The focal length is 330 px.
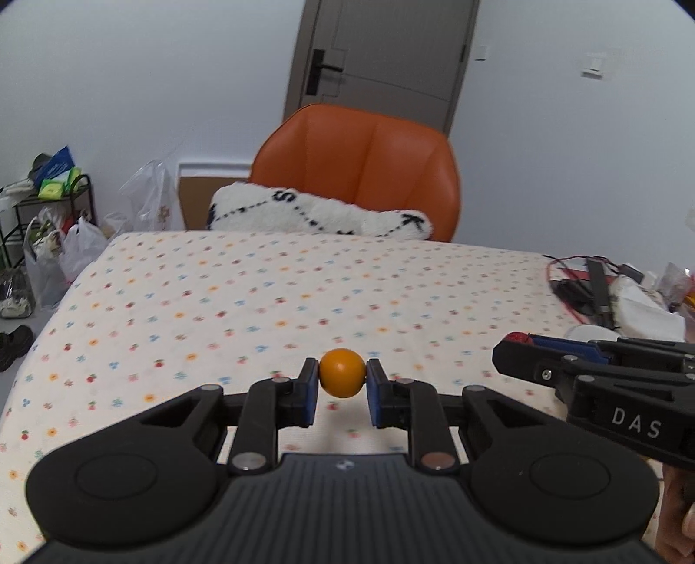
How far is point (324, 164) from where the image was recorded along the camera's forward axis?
715 mm

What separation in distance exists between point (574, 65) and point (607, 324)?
1.063 meters

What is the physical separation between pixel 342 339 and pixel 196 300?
136mm

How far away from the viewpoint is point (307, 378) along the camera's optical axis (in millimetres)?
121

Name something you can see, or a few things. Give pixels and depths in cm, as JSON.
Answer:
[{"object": "orange fruit", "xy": [342, 373], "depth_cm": 14.8}, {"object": "flower-print bench", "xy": [260, 303], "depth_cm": 28.5}]

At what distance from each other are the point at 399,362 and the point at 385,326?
0.046m

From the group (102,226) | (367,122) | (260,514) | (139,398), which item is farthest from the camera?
(102,226)

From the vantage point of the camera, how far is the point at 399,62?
129.1 cm

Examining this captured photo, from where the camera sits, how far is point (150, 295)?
0.262 metres

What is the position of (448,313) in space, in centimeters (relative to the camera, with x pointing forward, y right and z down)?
(32.8, 10.8, 2.3)

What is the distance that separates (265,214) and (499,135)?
1.164 metres

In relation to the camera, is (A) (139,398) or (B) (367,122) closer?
(A) (139,398)

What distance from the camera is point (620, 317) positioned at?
0.360 meters

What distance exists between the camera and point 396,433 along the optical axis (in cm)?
20.0

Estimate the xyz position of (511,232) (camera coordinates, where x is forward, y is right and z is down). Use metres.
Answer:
(1.201, 0.686, -0.242)

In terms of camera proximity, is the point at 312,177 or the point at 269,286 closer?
the point at 269,286

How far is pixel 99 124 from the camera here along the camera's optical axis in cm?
107.3

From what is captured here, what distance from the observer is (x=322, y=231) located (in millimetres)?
652
